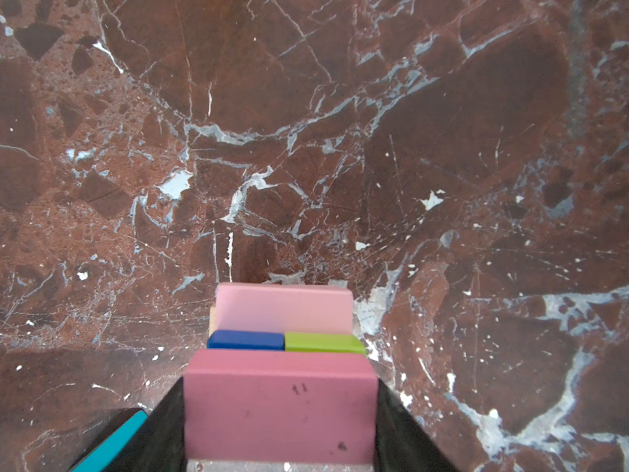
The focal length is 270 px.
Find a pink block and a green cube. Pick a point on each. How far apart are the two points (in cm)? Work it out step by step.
Pink block: pixel (271, 405), depth ≈ 8.3 cm
Green cube: pixel (300, 341), depth ≈ 10.5 cm
Offset in the image plane ≈ 1.5 cm
Depth offset = 10.5 - 8.3 = 2.2 cm
Total distance = sqrt(offset in the image plane^2 + depth offset^2) = sqrt(1.5^2 + 2.2^2) = 2.7 cm
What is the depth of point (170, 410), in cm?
7.7
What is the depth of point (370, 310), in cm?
15.9
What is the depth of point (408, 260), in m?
0.160
